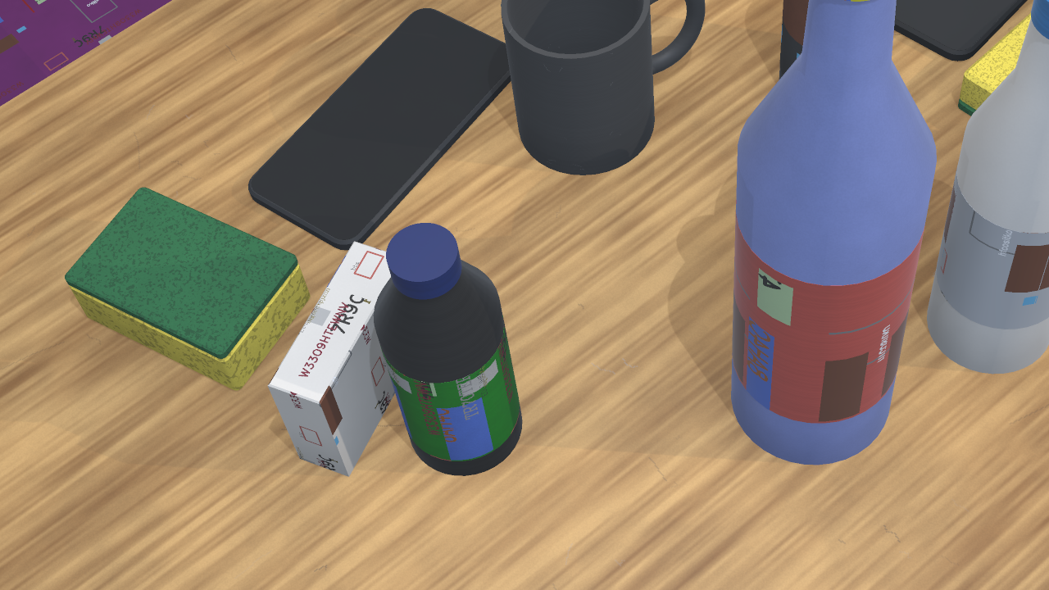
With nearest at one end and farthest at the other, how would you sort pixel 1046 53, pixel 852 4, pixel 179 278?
pixel 852 4, pixel 1046 53, pixel 179 278

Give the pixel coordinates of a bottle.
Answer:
[447,354]

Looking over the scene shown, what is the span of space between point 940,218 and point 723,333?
0.132 m

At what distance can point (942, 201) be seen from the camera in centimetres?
83.0

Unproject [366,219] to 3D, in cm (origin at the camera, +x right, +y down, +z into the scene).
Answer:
(-8.4, -4.0, 84.8)

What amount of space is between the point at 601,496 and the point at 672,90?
0.253 m

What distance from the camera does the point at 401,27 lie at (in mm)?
924

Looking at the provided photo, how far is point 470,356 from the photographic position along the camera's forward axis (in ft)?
2.247

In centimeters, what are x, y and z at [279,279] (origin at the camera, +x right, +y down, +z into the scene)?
(-12.2, -0.8, 79.6)

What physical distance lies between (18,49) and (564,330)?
121.4 cm

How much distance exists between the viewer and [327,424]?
2.393 ft

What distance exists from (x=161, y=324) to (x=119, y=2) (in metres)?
1.156

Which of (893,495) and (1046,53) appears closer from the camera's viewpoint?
(1046,53)

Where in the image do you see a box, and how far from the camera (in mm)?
(338, 368), 722 mm

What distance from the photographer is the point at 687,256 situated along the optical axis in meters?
0.826

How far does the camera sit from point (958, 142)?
0.850 metres

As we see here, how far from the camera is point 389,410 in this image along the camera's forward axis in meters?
0.791

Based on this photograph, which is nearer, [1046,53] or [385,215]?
[1046,53]

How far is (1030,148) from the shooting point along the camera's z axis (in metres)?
0.645
